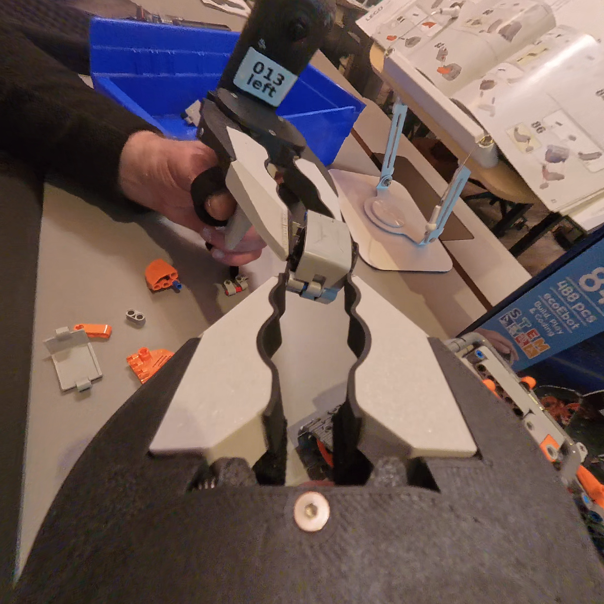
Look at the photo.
Q1. What is the depth separation between the assembly at pixel (321, 248) and the blue bin at pixel (190, 77), the farther of the two?
1) 12.0 in 2) 23.9 in 3) 47.6 in 4) 94.8 in
A1. 1)

Q2. The spot at (14, 209) vs the spot at (407, 68): is the first one nearer the camera?
1) No 2) Yes
A2. 2)

Q3. Please verify whether the lens is less than 6 in from the spot at (182, 425).
1) Yes 2) No
A3. 1)

